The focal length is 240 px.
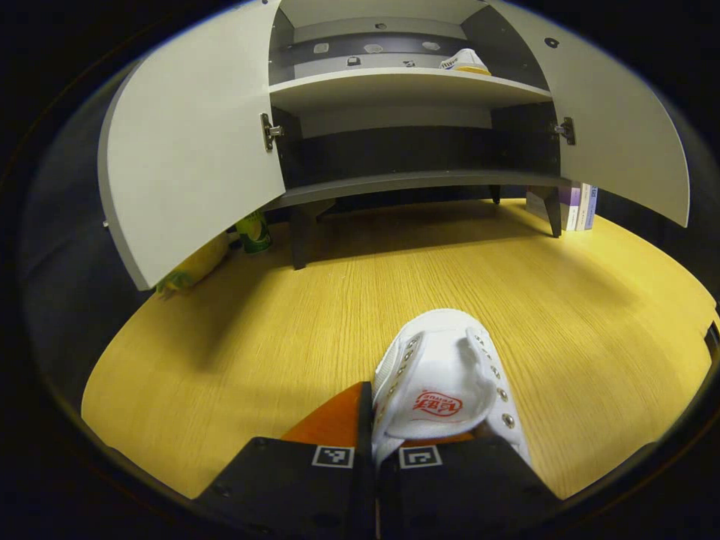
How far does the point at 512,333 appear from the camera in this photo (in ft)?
0.625

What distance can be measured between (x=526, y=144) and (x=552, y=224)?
208mm

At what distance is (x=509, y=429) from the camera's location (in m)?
0.068

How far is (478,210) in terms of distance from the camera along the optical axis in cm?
52.2

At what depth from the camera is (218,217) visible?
0.166 m

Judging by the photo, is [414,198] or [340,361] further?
[414,198]

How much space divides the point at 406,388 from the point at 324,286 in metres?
0.229

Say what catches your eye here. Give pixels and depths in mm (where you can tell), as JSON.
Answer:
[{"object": "yellow wooden floor", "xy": [534, 300], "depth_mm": 221}, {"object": "yellow plush toy", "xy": [196, 262], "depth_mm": 375}, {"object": "green can", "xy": [255, 232], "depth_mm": 444}, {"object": "white canvas shoe", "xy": [444, 382]}, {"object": "shoe cabinet", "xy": [406, 86]}]

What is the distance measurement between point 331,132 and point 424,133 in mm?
231

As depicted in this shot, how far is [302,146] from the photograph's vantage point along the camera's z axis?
51.0 centimetres

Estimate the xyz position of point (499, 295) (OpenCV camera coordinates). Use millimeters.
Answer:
(162, 34, 243)

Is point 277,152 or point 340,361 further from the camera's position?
point 277,152

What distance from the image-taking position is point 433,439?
73 millimetres

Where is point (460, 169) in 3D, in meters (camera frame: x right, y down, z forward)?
(0.175, -0.206, 0.366)

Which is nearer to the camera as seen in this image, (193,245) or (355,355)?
(193,245)

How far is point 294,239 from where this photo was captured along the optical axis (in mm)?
366

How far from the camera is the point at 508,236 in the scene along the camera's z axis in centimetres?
37.4

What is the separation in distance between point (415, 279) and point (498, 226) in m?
0.262
